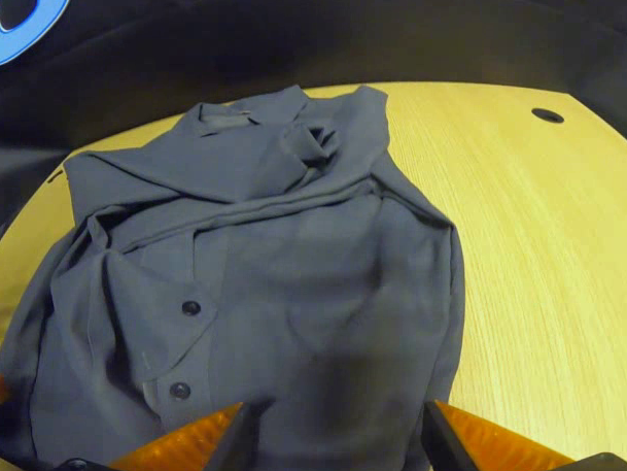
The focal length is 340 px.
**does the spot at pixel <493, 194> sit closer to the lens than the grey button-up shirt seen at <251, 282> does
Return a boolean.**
false

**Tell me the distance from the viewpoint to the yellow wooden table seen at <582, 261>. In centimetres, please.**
approximately 21.2 cm

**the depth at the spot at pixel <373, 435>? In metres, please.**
approximately 0.145 m

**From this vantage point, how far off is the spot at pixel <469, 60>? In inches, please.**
approximately 17.9 in

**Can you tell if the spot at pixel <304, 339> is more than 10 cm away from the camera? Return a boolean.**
true

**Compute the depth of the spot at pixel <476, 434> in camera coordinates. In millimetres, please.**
approximately 92 mm

